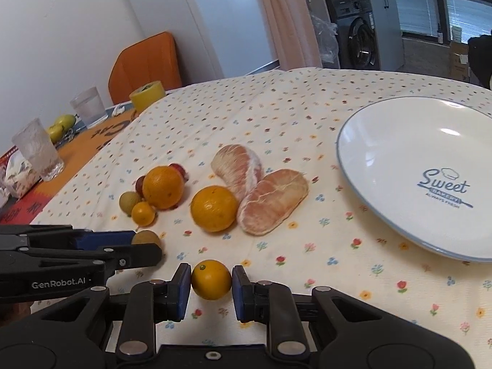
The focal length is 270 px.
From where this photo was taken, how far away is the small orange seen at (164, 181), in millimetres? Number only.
256
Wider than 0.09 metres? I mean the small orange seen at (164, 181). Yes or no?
no
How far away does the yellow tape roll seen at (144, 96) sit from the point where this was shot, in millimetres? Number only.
552
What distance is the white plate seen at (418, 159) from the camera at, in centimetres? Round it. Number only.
20
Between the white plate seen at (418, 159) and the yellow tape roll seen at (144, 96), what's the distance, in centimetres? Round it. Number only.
54
